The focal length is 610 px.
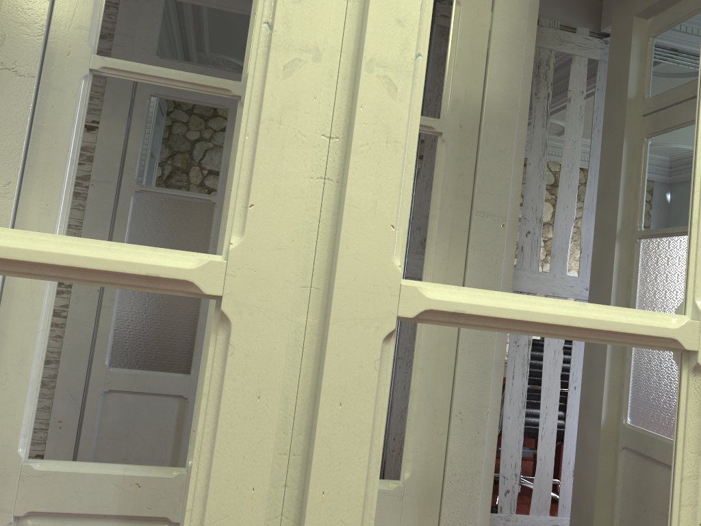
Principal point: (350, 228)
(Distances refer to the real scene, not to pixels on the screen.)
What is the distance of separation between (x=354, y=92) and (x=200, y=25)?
2.58 metres

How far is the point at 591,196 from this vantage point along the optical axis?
333 centimetres

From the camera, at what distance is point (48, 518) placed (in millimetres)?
1291

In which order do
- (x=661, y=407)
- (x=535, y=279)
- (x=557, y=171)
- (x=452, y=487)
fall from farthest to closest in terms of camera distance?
(x=557, y=171) > (x=535, y=279) > (x=661, y=407) > (x=452, y=487)

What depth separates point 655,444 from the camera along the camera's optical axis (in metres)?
2.54

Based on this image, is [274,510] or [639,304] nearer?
[274,510]

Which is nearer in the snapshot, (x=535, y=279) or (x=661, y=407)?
(x=661, y=407)

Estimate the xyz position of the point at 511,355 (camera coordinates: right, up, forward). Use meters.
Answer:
(0.84, -0.66, 3.16)

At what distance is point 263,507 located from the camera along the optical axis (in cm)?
54

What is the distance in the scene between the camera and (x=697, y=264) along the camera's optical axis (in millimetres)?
669

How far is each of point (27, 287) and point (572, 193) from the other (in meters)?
2.78

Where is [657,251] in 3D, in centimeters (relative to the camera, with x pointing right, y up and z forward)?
(137, -10, 271)

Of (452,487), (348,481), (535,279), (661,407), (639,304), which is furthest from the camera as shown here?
(535,279)

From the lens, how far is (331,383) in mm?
564

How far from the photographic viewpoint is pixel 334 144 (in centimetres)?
60

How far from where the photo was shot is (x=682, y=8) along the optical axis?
2.75 metres

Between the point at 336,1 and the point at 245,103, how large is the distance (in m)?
0.14

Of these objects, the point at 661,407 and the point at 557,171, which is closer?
the point at 661,407

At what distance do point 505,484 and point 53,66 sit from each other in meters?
2.83

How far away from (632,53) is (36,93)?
268 cm

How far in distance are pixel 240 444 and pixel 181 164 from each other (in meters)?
2.48

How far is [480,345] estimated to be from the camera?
58.8 inches

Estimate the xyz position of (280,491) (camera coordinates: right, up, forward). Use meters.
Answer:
(-0.07, -0.25, 0.57)
